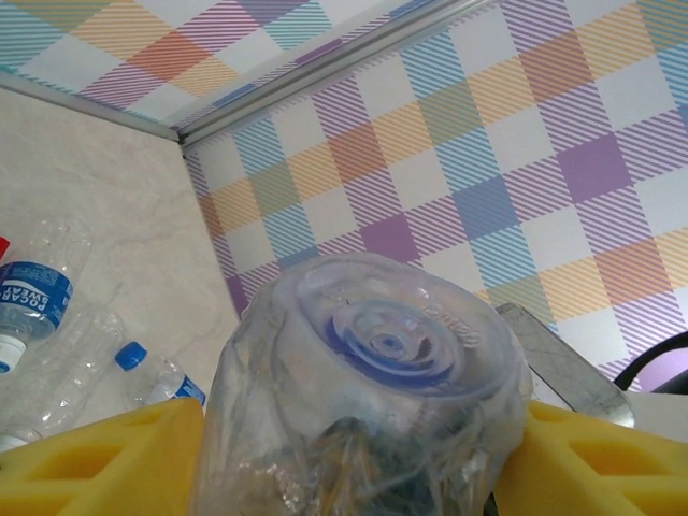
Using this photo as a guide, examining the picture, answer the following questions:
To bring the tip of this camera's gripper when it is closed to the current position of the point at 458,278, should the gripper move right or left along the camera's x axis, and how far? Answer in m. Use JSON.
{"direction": "right", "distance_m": 0.212}

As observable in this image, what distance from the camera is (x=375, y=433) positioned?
0.068 meters

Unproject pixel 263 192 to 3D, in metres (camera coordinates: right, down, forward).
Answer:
(-0.145, -0.130, 0.829)

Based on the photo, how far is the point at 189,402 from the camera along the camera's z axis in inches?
3.37

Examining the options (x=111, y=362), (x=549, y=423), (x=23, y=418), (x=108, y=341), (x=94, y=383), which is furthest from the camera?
(x=111, y=362)

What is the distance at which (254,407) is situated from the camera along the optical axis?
0.221 feet

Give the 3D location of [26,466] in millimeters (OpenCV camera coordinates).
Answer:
(-46, 31, 62)

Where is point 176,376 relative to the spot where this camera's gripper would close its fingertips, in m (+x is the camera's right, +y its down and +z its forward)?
(-0.192, 0.104, 0.407)

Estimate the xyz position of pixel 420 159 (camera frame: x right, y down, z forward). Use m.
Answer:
(0.147, -0.177, 0.747)

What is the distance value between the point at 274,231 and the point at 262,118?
0.219 metres

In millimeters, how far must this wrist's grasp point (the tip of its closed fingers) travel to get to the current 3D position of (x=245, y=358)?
33

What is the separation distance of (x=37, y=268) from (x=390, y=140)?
57.4cm

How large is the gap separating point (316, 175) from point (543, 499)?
762mm

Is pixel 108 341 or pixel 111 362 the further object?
pixel 111 362

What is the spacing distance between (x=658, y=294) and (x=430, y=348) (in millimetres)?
762

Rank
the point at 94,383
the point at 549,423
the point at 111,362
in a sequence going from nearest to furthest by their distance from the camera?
the point at 549,423, the point at 94,383, the point at 111,362

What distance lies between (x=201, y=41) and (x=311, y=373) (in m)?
0.642

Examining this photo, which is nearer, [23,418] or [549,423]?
[549,423]

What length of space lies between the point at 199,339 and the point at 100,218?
22.6 cm

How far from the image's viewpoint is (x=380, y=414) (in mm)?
69

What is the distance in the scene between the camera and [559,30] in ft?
2.209

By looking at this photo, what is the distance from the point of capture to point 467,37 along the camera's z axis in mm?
710

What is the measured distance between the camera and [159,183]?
27.04 inches

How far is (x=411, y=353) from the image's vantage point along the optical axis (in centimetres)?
8.0

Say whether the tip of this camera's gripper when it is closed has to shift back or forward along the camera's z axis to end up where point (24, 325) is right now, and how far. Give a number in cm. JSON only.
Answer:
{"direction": "forward", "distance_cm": 26.7}

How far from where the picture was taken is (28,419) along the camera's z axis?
0.344 metres
